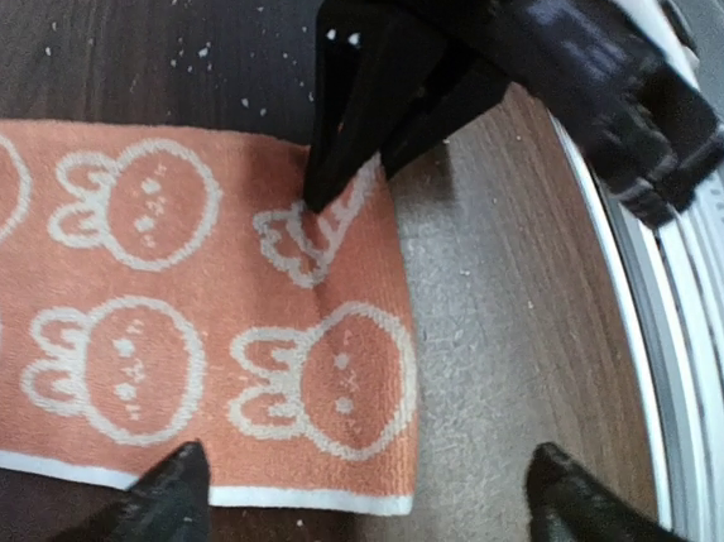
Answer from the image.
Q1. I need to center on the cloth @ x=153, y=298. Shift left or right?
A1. Left.

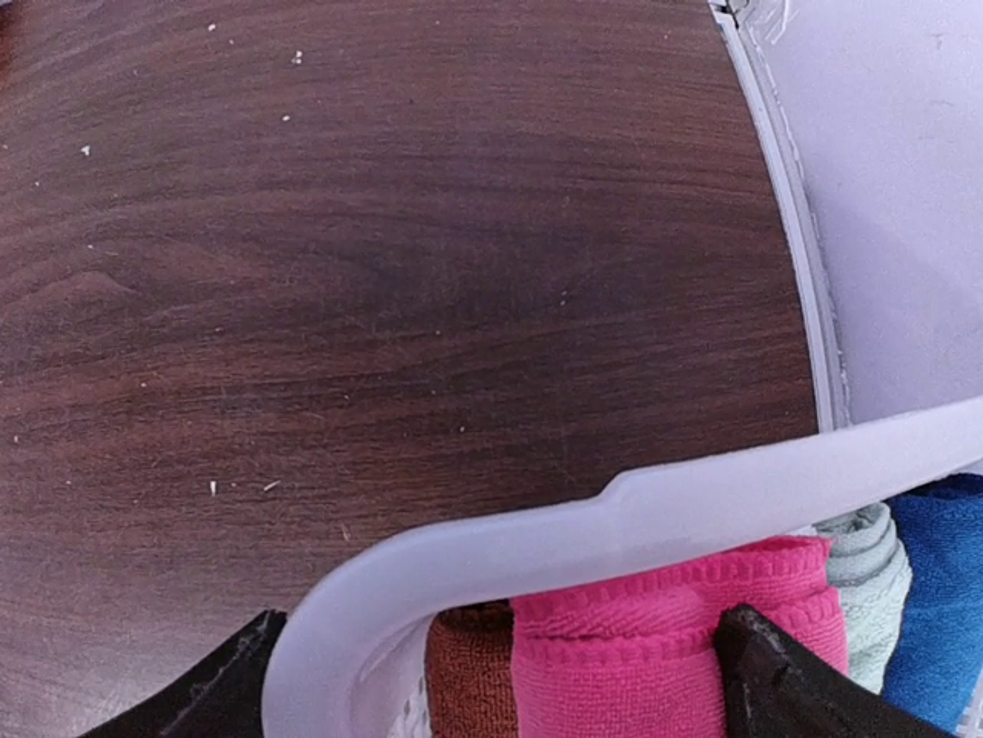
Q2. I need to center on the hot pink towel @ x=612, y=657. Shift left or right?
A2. Right.

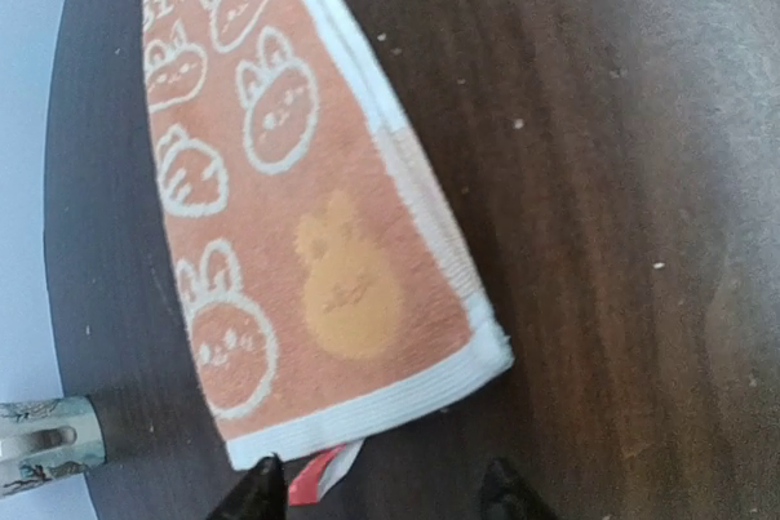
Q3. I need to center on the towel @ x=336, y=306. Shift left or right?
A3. Left.

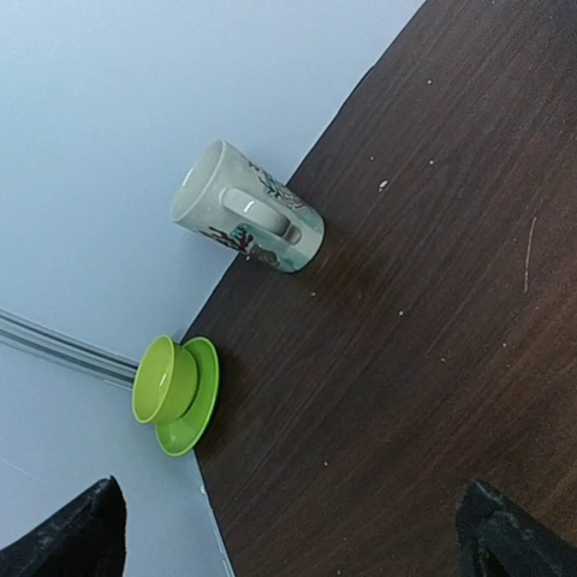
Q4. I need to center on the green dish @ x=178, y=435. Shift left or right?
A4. Left.

